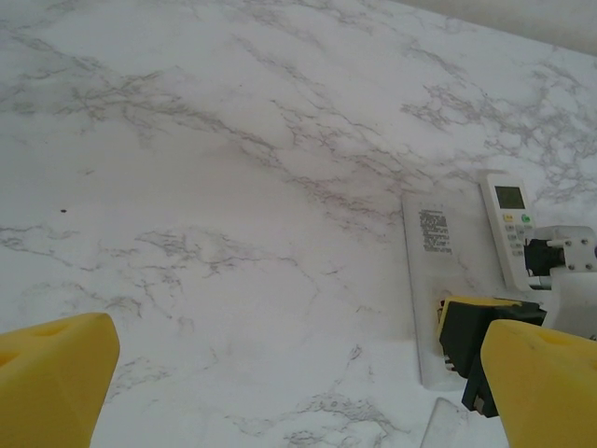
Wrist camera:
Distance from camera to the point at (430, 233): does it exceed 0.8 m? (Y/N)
N
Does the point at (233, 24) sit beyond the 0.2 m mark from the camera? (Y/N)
Y
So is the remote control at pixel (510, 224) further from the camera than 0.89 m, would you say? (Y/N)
N
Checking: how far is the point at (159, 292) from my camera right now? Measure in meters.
Approx. 0.279 m
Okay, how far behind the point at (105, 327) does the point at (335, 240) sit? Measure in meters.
Approx. 0.249 m
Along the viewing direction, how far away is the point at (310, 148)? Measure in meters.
Approx. 0.362 m
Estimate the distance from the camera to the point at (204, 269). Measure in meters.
Approx. 0.295 m
